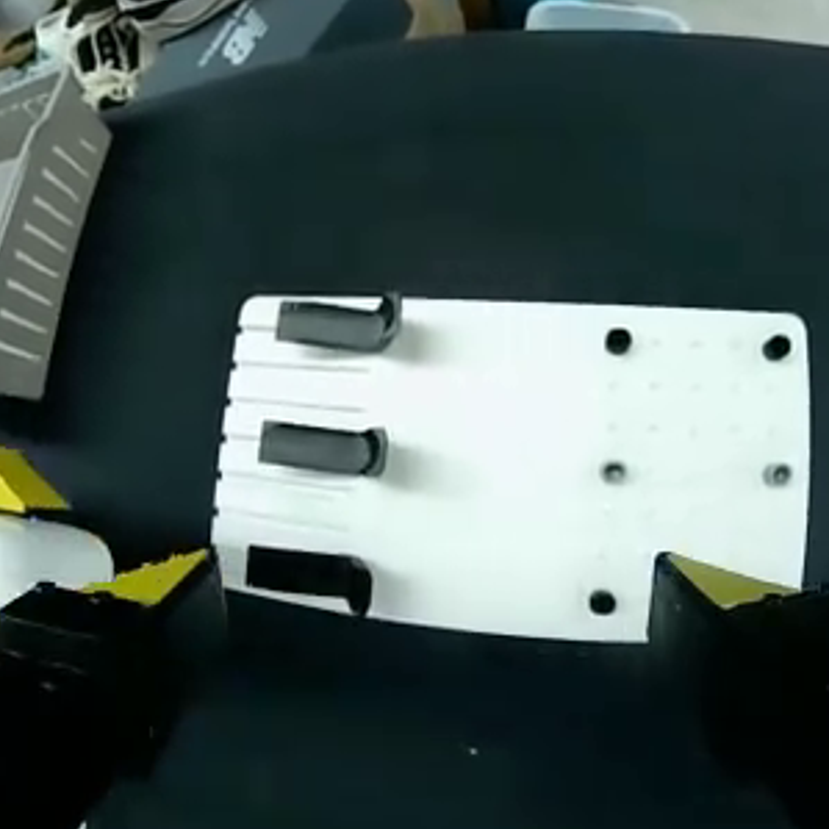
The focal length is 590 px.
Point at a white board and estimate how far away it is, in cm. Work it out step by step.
Position in the image: (492, 525)
Edge pixels: (506, 634), (519, 304)
Size in pixels = sqrt((519 - 506)^2 + (634 - 304)^2) = 330 px
Actual size ≈ 15.9 cm
Distance from the camera = focal length * actual size / size in pixels = 590 * 15.9 / 330 = 28.4 cm
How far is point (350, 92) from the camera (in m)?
0.350
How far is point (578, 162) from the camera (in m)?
0.306
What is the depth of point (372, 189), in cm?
32.6
